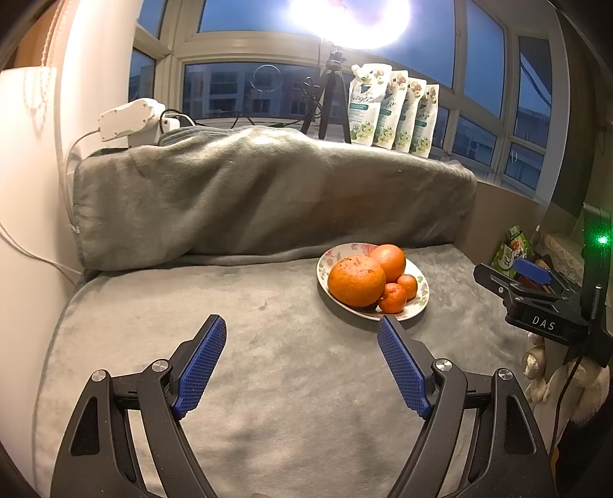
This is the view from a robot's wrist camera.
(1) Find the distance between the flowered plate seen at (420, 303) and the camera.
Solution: 30.1 cm
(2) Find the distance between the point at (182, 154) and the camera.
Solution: 26.5 cm
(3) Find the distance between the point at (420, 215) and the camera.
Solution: 44.3 cm
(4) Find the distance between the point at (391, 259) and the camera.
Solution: 32.7 cm
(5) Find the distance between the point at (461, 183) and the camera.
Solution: 42.5 cm
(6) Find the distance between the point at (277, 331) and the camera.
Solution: 27.7 cm
